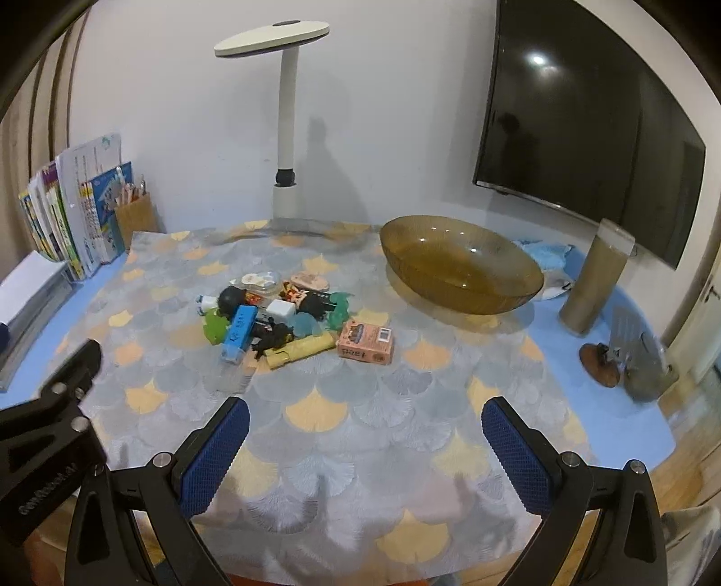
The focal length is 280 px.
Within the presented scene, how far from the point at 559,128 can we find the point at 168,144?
0.801 meters

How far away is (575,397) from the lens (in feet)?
0.903

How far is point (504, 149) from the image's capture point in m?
0.377

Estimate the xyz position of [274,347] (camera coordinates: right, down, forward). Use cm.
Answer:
(-9.6, 3.2, 29.0)

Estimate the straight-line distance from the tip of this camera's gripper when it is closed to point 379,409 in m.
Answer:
0.137

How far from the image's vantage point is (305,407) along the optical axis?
0.251m

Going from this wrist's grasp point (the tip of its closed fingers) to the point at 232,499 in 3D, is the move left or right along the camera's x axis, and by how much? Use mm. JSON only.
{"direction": "left", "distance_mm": 106}

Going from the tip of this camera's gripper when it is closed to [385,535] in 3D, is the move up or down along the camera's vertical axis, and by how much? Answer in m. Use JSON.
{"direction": "down", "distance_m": 0.128}

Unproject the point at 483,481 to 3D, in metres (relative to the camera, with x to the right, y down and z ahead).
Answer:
(0.107, 0.145, 0.198)

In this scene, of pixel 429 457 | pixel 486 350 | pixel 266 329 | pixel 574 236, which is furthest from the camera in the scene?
pixel 574 236

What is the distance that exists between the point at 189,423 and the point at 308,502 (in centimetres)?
13.6

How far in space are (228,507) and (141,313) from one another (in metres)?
0.317

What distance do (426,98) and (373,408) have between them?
0.542m

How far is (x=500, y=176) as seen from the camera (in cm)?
41.1

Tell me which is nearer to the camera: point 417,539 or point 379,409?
point 417,539

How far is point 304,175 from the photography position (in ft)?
1.642

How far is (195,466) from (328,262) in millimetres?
419

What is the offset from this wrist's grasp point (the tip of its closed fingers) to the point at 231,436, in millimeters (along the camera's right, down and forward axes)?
(-48, 6, -43)

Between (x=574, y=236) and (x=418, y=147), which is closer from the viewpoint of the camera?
(x=418, y=147)

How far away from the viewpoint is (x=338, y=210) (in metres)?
0.554

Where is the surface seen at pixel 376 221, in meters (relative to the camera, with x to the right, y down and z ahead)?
(0.028, -0.209, 0.574)

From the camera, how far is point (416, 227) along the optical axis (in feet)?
1.561

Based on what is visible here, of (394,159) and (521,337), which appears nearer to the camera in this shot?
(521,337)

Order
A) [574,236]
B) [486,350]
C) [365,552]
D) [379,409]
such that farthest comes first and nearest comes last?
[574,236]
[486,350]
[379,409]
[365,552]

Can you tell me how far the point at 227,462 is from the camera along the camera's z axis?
0.080m

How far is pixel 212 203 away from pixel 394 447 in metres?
0.593

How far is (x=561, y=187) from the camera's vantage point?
40.6cm
